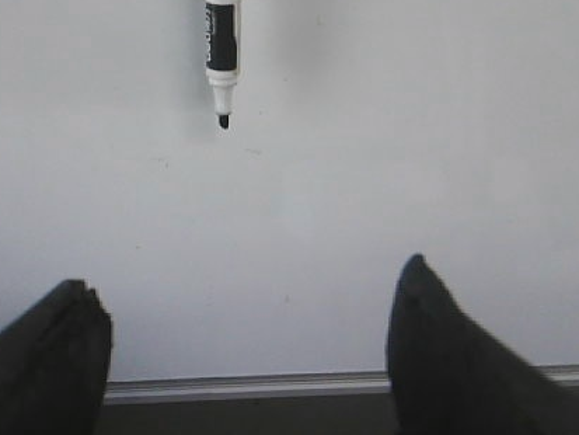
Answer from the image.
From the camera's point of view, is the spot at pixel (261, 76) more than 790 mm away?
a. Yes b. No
b

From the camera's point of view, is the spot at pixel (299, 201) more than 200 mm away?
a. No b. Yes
b

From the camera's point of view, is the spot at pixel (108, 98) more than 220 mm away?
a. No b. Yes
b

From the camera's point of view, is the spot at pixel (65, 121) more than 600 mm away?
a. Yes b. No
b

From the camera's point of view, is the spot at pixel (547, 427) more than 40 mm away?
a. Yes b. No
a

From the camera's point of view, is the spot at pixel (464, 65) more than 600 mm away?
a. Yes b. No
b

